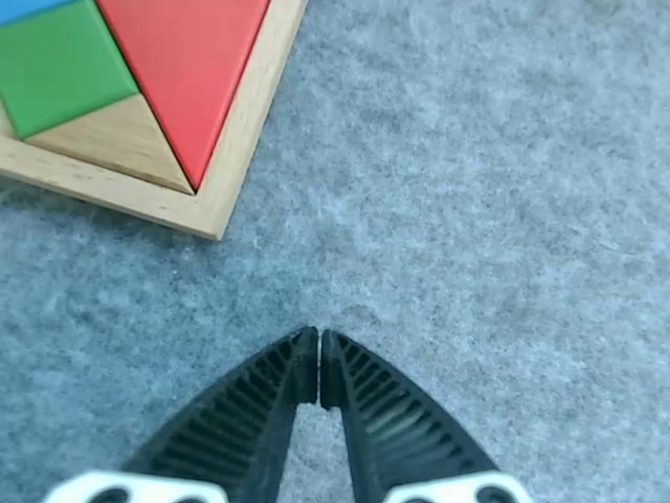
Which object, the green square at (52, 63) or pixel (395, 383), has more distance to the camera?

green square at (52, 63)

